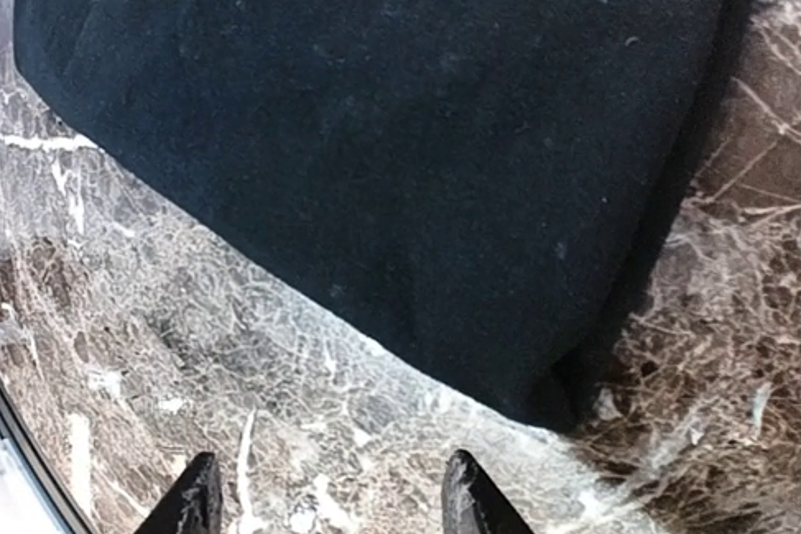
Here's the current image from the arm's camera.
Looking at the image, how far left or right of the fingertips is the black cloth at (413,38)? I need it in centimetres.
1.5 centimetres to the right
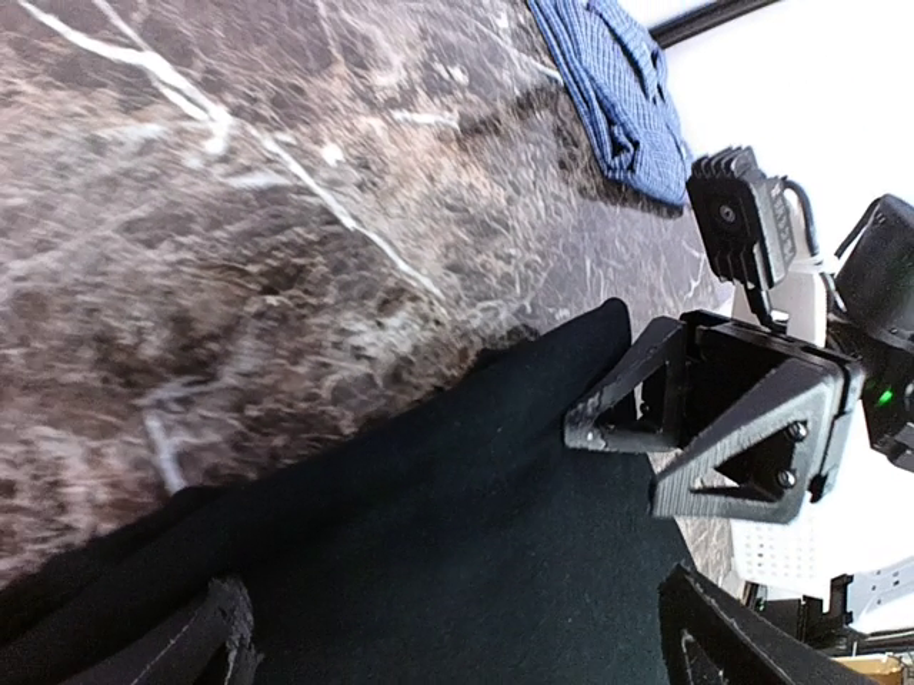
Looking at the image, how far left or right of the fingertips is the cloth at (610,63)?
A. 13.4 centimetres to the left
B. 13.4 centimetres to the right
B
